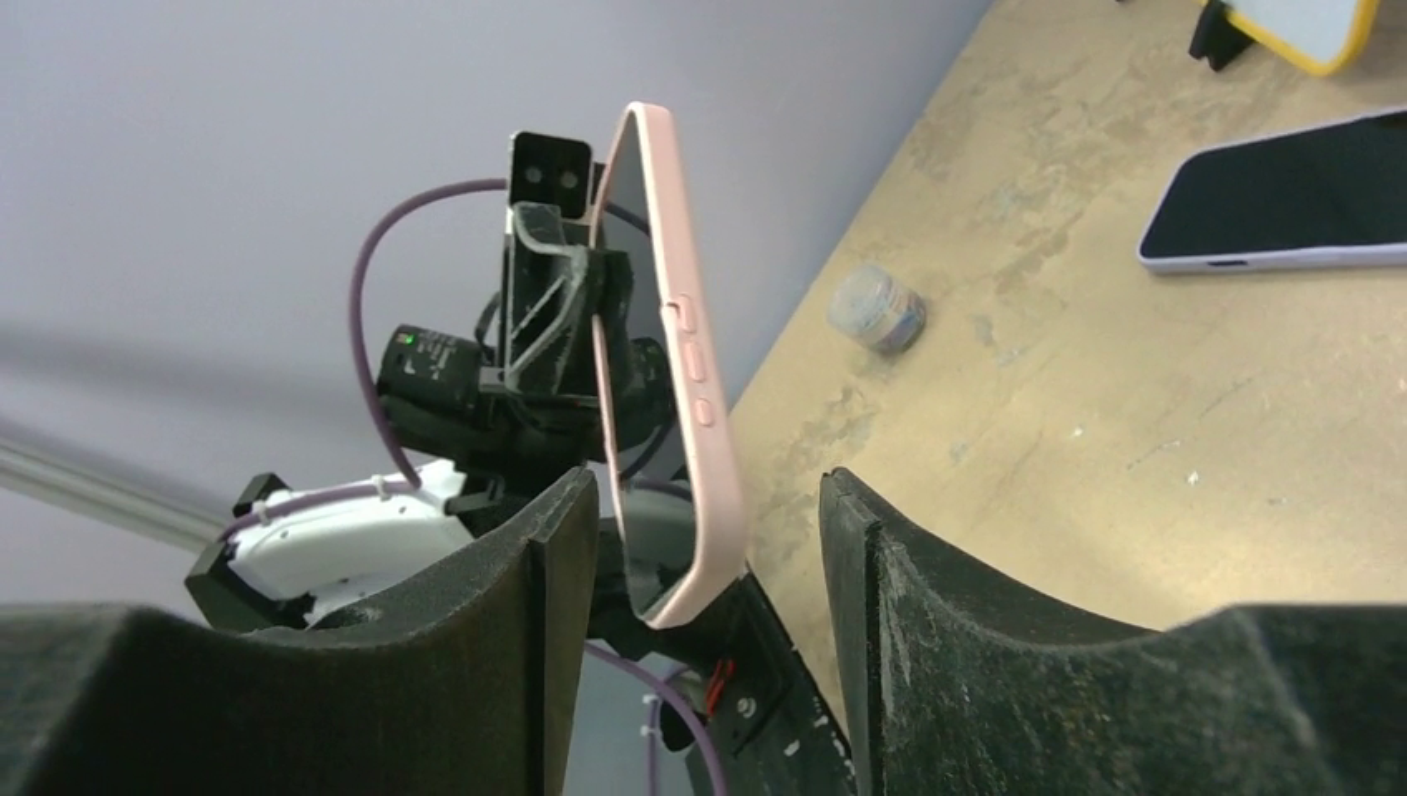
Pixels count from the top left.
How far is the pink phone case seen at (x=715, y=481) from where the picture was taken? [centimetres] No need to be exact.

16

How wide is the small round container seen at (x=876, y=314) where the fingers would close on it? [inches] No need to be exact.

3

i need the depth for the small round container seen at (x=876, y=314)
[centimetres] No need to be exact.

54

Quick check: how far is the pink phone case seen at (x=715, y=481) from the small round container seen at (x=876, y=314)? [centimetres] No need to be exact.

42

